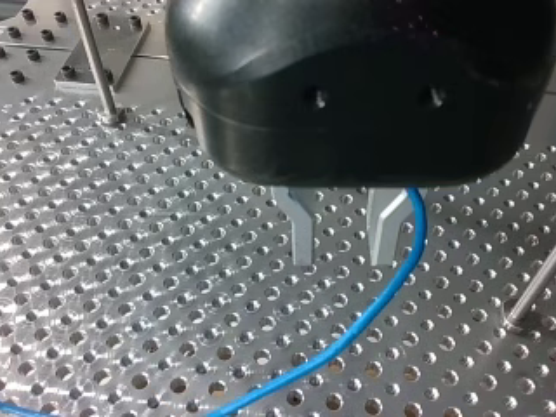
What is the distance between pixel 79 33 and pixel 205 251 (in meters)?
0.270

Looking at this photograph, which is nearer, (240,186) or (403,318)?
(403,318)

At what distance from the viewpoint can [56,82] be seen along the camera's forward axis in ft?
1.411

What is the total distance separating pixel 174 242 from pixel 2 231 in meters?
0.108

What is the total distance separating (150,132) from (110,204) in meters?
0.072

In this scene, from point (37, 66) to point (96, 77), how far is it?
0.105m

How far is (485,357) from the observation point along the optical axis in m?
0.282

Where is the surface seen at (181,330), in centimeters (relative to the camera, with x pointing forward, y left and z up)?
(29.4, 5.3, -6.8)

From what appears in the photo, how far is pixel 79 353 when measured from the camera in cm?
28.6

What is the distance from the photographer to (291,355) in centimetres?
28.4

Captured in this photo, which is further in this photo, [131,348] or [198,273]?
[198,273]

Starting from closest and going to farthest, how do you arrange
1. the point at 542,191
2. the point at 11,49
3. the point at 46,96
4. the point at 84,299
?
the point at 84,299
the point at 542,191
the point at 46,96
the point at 11,49

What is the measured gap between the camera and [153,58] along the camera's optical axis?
1.518 ft

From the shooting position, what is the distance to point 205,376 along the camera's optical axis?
0.907ft

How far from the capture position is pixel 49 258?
327 millimetres

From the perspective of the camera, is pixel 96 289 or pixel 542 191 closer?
pixel 96 289

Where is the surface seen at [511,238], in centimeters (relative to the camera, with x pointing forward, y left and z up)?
(33.5, -15.1, -2.0)

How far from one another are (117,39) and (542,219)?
1.224 feet

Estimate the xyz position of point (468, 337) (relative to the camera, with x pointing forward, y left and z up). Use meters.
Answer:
(0.290, -0.107, -0.073)

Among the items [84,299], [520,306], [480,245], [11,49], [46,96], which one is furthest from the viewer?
[11,49]

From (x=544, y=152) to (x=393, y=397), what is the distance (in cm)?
23.1

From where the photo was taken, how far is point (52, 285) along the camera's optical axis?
12.38 inches

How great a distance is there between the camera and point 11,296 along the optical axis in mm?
310
